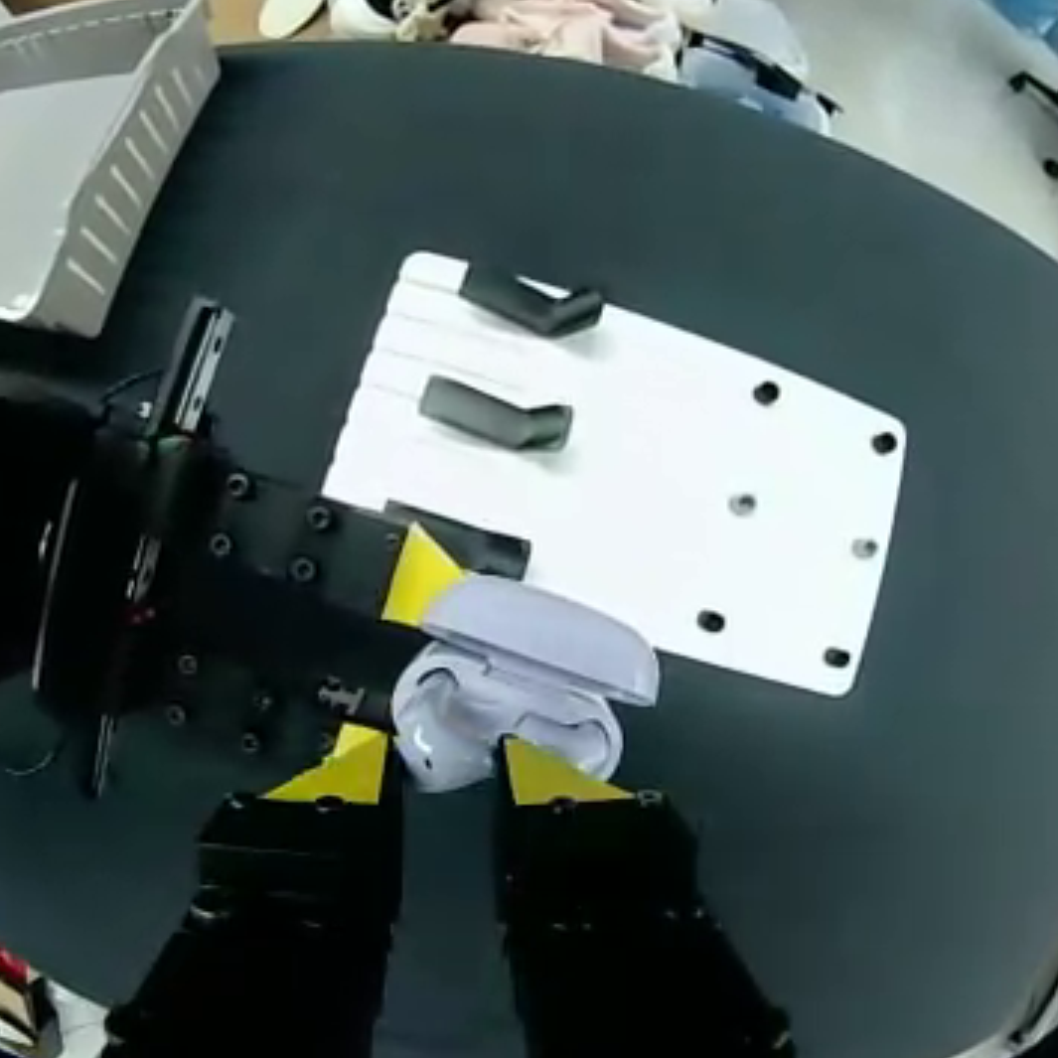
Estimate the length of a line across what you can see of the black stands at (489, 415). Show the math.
Physical size ≈ 6.6 cm
Endpoints: (422, 399), (567, 434)
Apparent size = √((567 - 422)² + (434 - 399)²) = 149 px
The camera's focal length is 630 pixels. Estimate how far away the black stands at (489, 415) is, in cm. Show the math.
Depth = focal length × physical size / apparent size = 630 × 6.6 / 149 = 27.9 cm
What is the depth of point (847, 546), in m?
0.288
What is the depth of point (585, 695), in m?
0.120
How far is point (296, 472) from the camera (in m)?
0.315
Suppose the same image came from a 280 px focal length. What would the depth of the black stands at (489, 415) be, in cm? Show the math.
Depth = focal length × physical size / apparent size = 280 × 6.6 / 149 = 12.4 cm
